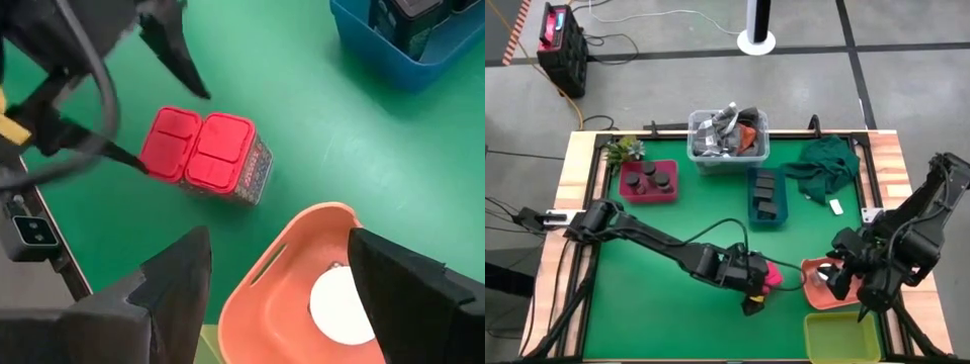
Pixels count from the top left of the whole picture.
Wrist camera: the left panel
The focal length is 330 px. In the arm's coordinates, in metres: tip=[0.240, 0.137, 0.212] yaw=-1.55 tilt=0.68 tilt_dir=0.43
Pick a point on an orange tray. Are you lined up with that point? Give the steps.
Orange tray: at (276, 273)
Where the gripper would land if it went straight down: (330, 258)
Gap right in the image ≈ -0.046 m
Gap up in the image ≈ -0.013 m
Image right, in the arm's axes = (cos(yaw), sin(yaw)) = (cos(-1.55), sin(-1.55)) = (0.021, -1.000)
Image up, in the arm's axes = (-sin(yaw), cos(yaw)) = (1.000, 0.021)
Move = gap right · image right + gap up · image up = -0.046 · (0.021, -1.000) + (-0.013) · (1.000, 0.021) = (-0.014, 0.046) m
Goal = tip + move = (0.240, 0.137) + (-0.014, 0.046) = (0.226, 0.183) m
Length of the move = √((-0.014)² + 0.046²) = 0.048 m
Lined up (within 0.02 m)? 0.048 ≥ 0.02, so no
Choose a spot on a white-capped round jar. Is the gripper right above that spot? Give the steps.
White-capped round jar: at (342, 310)
Where the gripper would land if it went straight down: (330, 258)
Gap right in the image ≈ 0.013 m
Gap up in the image ≈ -0.032 m
Image right, in the arm's axes = (cos(yaw), sin(yaw)) = (cos(-1.55), sin(-1.55)) = (0.021, -1.000)
Image up, in the arm's axes = (-sin(yaw), cos(yaw)) = (1.000, 0.021)
Move = gap right · image right + gap up · image up = 0.013 · (0.021, -1.000) + (-0.032) · (1.000, 0.021) = (-0.032, -0.014) m
Goal = tip + move = (0.240, 0.137) + (-0.032, -0.014) = (0.208, 0.123) m
Length of the move = √((-0.032)² + (-0.014)²) = 0.035 m
Lined up (within 0.02 m)? 0.035 ≥ 0.02, so no
